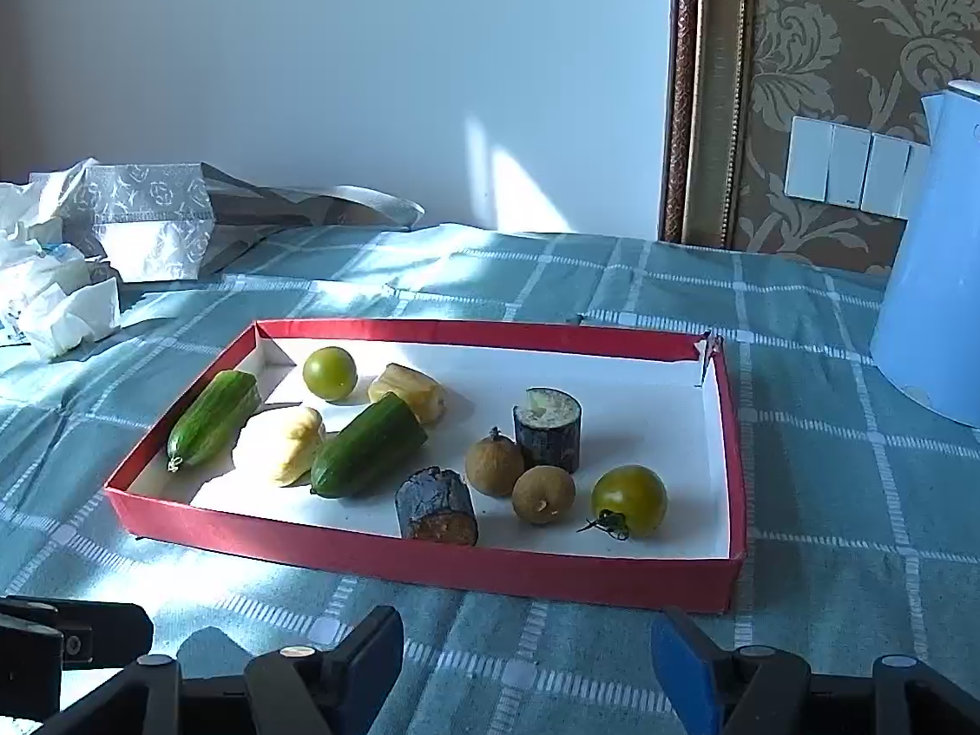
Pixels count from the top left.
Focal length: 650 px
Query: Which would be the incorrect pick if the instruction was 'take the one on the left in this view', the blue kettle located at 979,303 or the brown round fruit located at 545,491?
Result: the blue kettle
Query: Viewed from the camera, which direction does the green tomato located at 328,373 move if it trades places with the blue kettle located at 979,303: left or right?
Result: right
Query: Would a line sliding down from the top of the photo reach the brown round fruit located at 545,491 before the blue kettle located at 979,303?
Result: no
